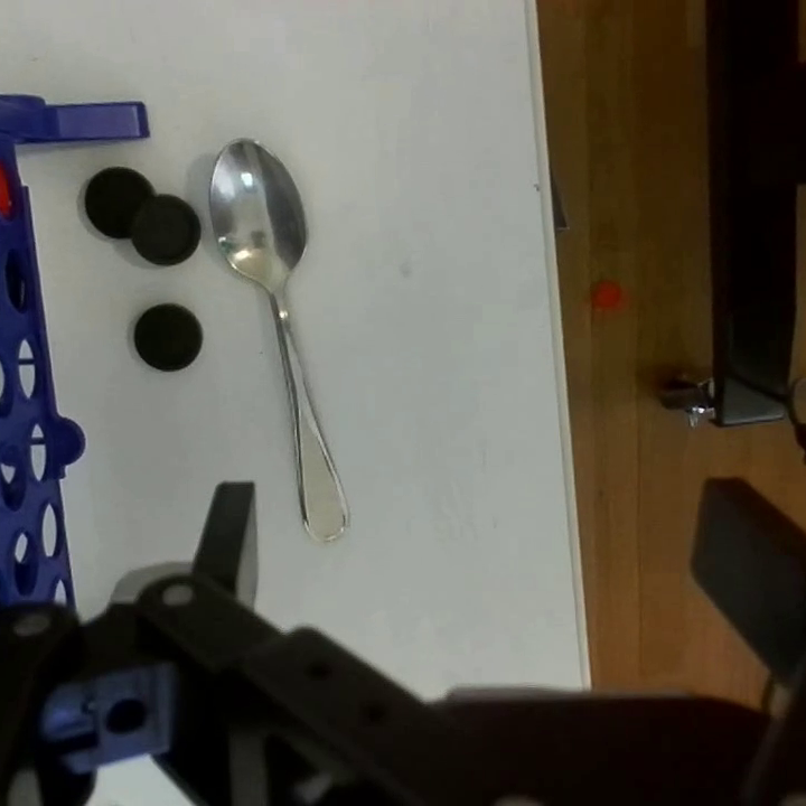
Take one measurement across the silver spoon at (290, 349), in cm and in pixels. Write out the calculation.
Actual span ≈ 19.2 cm
Edge pixels: (238, 140), (338, 536)
Span in pixels = √((338 - 238)² + (536 - 140)²) = 408 px
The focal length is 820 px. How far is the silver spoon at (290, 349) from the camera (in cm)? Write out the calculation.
Distance = focal length · actual span / span in pixels = 820 · 19.2 / 408 = 38.6 cm
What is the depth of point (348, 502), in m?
0.405
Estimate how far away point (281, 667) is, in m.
0.091
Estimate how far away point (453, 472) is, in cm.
40.1
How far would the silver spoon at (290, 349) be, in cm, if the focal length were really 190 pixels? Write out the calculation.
Distance = focal length · actual span / span in pixels = 190 · 19.2 / 408 = 8.9 cm
